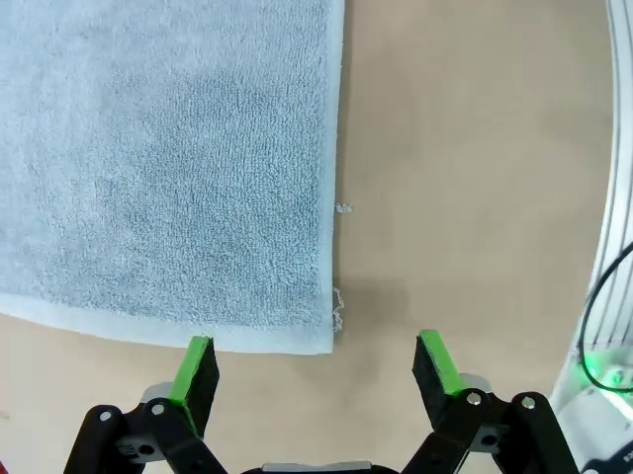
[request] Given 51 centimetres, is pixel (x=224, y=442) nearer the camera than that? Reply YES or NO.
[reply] YES
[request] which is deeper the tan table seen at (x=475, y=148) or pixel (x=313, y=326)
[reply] Pixel (x=313, y=326)
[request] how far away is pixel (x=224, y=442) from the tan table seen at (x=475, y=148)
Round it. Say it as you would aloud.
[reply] Twenty-four centimetres
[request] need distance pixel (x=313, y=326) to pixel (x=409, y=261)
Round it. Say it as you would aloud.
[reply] Six centimetres
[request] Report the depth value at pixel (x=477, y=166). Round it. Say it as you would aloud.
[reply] Sixteen centimetres
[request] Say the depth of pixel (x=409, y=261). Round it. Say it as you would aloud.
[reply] Seventeen centimetres
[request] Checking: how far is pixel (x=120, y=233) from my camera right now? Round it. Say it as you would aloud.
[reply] Eighteen centimetres
